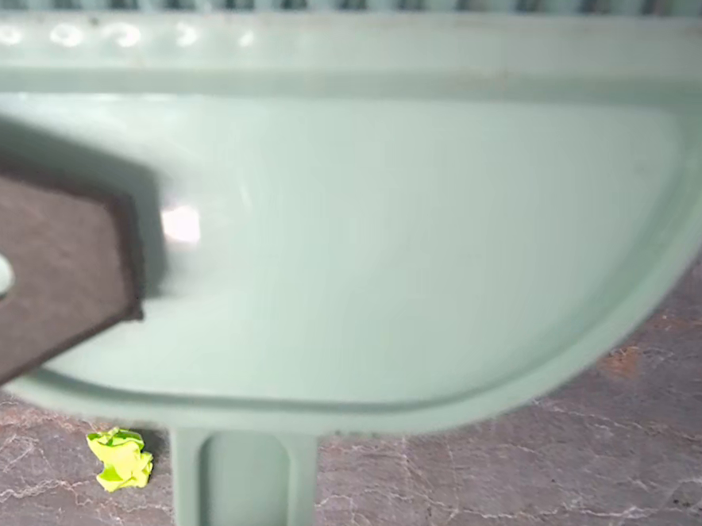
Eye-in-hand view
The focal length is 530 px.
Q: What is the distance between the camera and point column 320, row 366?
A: It's roughly 2.9 inches from the lens.
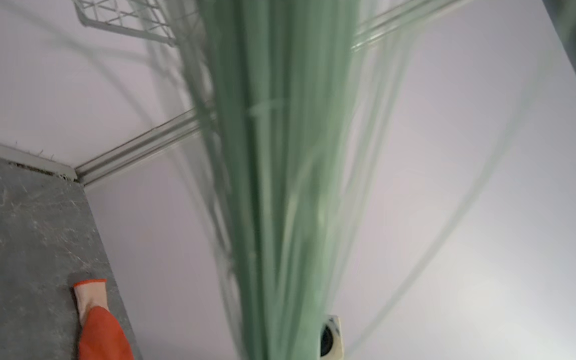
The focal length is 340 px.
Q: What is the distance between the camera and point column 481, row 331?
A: It's roughly 22.8 inches from the lens.
